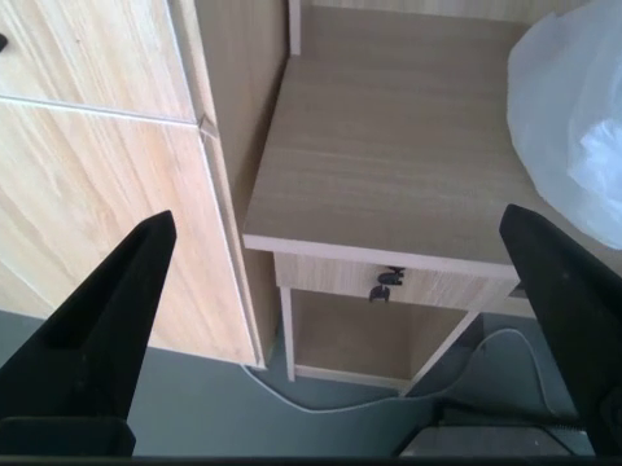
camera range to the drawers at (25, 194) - 54 cm
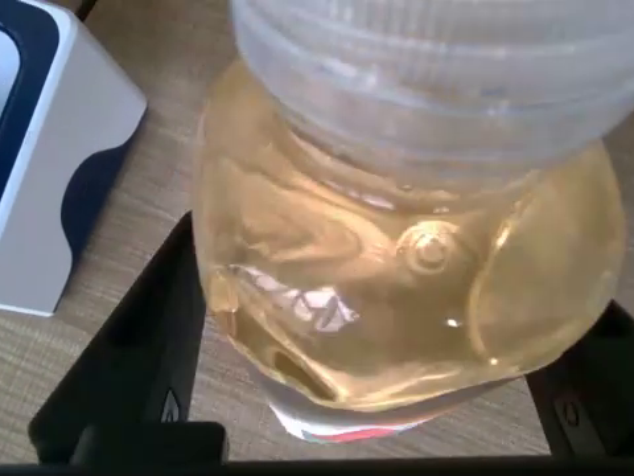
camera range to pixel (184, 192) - 20 cm
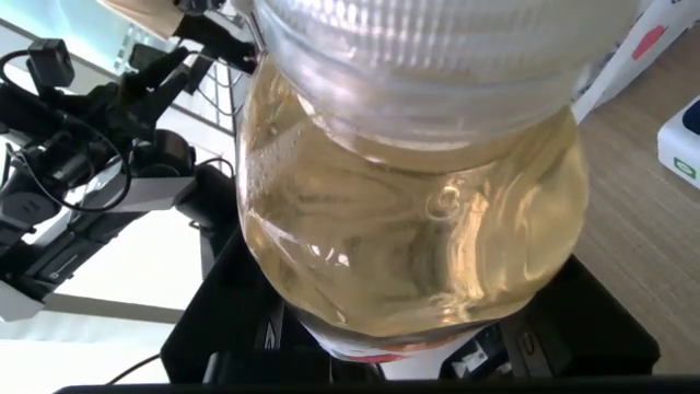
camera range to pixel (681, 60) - 32 cm
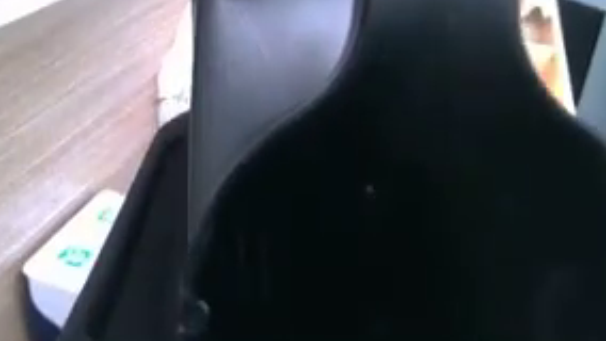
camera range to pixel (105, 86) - 44 cm
